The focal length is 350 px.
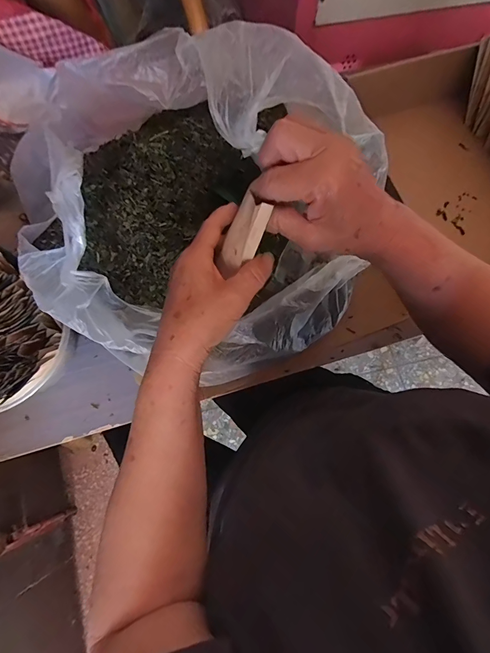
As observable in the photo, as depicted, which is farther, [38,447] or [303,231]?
[38,447]

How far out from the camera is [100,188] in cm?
35.3

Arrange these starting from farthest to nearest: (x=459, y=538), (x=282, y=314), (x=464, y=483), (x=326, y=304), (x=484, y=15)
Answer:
1. (x=484, y=15)
2. (x=326, y=304)
3. (x=282, y=314)
4. (x=464, y=483)
5. (x=459, y=538)

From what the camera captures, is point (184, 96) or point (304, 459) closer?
point (304, 459)

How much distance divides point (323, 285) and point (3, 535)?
0.690m

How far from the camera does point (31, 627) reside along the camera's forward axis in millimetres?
611

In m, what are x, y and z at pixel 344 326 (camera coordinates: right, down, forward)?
(0.129, 0.000, 0.448)

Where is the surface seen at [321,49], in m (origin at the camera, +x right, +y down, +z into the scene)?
(0.123, -0.447, 0.558)

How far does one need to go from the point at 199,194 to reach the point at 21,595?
756 millimetres

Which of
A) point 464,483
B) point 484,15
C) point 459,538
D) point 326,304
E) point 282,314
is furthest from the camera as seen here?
point 484,15

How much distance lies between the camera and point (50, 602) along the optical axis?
66.8 cm

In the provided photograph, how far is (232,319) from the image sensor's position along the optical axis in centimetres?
25.9

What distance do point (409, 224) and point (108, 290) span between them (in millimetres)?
262

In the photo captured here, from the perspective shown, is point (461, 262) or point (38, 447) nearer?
point (461, 262)

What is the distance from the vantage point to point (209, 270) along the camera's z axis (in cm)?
26.7

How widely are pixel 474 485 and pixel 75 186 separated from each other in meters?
0.330

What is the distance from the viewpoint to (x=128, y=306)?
34.6 centimetres

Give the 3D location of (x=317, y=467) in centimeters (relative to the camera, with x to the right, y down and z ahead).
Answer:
(5.0, 9.8, 24.0)

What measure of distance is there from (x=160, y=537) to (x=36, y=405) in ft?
0.887

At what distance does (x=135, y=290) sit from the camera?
368 millimetres

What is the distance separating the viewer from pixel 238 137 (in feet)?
1.045

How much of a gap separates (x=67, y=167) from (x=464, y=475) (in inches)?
13.42

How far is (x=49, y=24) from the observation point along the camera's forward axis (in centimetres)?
43.2
